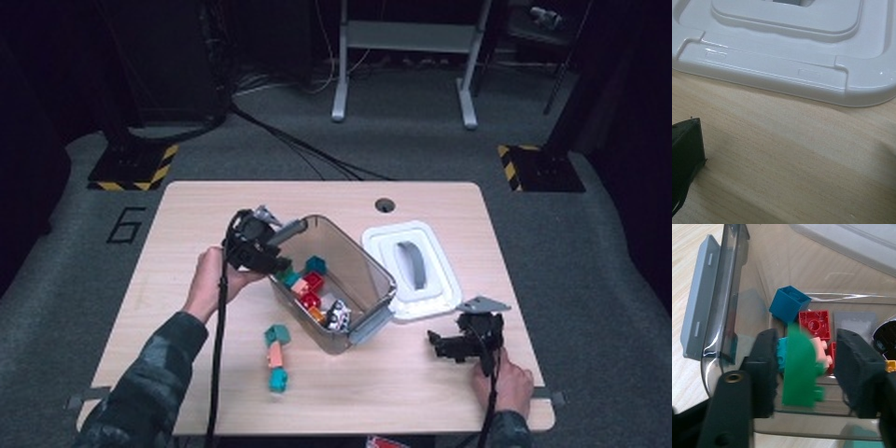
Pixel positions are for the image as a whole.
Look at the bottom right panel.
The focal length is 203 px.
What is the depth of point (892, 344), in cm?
20.8
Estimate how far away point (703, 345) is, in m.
0.10
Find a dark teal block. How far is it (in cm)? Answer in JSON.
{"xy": [790, 304], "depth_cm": 21.5}
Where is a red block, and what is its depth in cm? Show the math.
Position in the image: (815, 324)
Edges: (801, 327), (829, 325)
Span in the image = √((829 − 801)² + (327 − 325)²) = 28 px
Physical span ≈ 2.9 cm
Depth = focal length × physical span ÷ span in the image = 203 × 2.9 ÷ 28 = 21.0 cm
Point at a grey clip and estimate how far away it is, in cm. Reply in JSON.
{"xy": [699, 310], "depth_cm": 12.9}
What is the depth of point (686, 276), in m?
0.27
